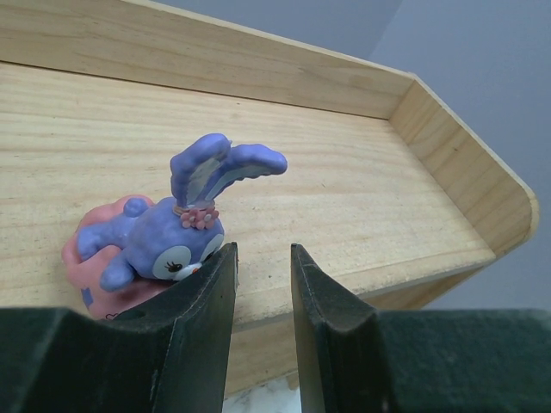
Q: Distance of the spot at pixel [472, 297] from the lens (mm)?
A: About 569 mm
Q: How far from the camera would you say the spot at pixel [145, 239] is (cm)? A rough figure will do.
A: About 11 cm
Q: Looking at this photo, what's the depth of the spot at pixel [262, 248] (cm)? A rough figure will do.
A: About 19 cm
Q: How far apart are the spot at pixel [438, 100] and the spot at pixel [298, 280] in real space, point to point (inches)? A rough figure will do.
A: About 12 in
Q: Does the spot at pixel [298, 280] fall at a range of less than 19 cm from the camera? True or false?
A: True
